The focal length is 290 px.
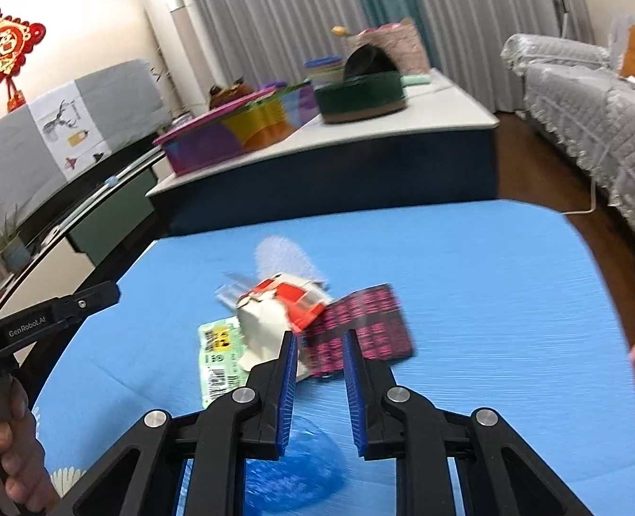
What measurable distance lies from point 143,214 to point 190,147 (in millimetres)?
1115

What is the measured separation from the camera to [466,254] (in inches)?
10.01

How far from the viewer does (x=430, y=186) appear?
325 millimetres

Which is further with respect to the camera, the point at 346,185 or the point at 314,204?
the point at 314,204

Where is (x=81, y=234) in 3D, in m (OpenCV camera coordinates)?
(-1.035, -0.118, 0.968)

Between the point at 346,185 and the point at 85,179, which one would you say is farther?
the point at 85,179

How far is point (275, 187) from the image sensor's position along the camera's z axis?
0.397 meters

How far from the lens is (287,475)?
134mm

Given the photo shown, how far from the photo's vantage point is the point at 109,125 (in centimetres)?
116.3

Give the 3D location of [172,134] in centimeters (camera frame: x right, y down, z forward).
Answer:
(-24.1, -20.9, 41.5)

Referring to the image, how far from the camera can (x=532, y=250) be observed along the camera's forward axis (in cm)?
22.7

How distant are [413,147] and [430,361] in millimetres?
233

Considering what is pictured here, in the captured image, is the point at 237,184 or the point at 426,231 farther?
the point at 237,184

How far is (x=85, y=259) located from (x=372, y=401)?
1.398m

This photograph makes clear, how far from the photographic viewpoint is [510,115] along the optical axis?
60.63 inches

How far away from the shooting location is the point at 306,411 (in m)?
0.186

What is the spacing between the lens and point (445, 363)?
18.0 centimetres

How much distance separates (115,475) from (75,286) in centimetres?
135.9

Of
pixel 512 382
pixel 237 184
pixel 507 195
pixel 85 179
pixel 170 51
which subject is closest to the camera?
pixel 512 382

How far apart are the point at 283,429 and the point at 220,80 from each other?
7.355 ft

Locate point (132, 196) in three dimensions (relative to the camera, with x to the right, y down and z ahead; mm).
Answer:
(-928, -319, 1234)

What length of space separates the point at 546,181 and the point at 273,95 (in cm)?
104.9

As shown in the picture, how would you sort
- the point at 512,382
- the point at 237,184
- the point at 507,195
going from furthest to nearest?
the point at 507,195 → the point at 237,184 → the point at 512,382
